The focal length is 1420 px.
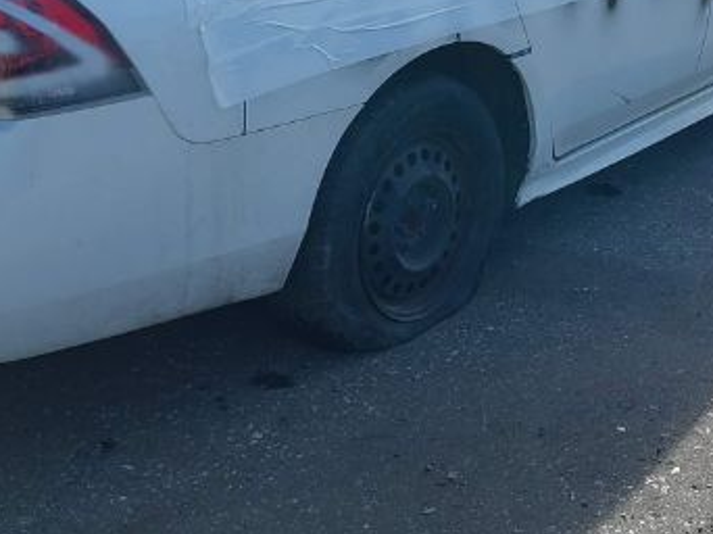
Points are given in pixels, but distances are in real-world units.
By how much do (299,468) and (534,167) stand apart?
1.20 meters

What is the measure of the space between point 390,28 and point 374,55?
0.26 feet

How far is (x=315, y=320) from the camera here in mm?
3399

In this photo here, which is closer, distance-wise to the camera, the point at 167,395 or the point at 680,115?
the point at 167,395

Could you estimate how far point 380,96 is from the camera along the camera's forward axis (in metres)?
3.31

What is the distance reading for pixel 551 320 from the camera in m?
3.76

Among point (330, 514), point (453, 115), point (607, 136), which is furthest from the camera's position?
point (607, 136)

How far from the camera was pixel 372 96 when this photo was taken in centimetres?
326

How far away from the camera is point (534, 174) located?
390 centimetres

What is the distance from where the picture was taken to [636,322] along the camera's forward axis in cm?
374

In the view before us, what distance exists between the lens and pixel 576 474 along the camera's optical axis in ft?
10.0

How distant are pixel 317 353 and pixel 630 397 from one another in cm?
79

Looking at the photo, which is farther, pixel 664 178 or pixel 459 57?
pixel 664 178

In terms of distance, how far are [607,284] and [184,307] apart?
1420mm

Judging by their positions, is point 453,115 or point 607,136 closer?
point 453,115

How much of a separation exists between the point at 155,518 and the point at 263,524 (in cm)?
23

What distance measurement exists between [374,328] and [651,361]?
0.69 metres

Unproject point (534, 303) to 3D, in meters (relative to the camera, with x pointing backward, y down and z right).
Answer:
(-3.86, 0.10, 0.49)

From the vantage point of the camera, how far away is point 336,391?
3.42 m

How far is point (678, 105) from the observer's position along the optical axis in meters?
4.46

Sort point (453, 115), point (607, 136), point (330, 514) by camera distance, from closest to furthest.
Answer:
1. point (330, 514)
2. point (453, 115)
3. point (607, 136)

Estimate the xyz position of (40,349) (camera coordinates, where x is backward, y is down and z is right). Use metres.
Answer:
(-2.85, 0.16, -0.62)

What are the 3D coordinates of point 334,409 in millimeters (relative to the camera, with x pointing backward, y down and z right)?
(-3336, 330, -49)
